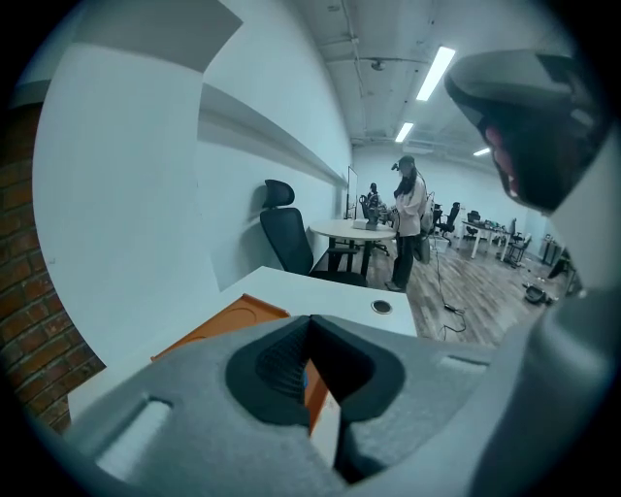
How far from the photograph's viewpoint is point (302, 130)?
0.942 meters

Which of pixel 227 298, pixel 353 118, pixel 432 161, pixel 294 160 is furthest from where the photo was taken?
pixel 432 161

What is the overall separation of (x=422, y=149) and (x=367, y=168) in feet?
6.457

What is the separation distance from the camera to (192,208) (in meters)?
0.344

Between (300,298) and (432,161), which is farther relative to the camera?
(432,161)

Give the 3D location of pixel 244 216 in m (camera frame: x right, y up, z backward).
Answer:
(-0.370, 0.162, -0.776)

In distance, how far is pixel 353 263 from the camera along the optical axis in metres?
2.435

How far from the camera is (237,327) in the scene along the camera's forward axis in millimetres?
250

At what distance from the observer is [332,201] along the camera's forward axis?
9.356ft

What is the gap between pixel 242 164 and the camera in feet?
2.259

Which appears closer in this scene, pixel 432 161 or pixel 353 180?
pixel 353 180

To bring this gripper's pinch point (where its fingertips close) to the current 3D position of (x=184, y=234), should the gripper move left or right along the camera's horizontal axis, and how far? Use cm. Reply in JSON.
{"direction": "left", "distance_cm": 35.3}

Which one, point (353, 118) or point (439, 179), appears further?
point (439, 179)

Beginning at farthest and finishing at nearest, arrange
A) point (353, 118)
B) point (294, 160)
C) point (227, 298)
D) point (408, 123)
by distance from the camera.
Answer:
point (353, 118), point (408, 123), point (294, 160), point (227, 298)

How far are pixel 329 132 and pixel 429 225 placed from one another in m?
1.704

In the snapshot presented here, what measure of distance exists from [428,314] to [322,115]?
2.410m

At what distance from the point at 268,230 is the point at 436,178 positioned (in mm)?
5575

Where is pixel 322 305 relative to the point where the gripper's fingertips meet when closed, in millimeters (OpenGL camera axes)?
(32, -129, -312)

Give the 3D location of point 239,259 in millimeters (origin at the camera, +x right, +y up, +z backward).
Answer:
(-401, -81, -783)

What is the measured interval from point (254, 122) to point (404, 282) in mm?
2096

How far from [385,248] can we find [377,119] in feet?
11.032

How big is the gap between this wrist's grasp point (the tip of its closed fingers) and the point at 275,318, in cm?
21.3

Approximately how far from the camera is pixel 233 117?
52.0 centimetres

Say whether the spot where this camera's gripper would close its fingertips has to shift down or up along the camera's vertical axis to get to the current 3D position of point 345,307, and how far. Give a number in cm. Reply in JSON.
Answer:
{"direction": "down", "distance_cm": 13.2}

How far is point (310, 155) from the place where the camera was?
129.8 cm

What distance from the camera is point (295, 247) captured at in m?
1.015

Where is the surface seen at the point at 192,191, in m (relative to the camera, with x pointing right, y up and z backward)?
(-0.331, 0.153, -0.334)
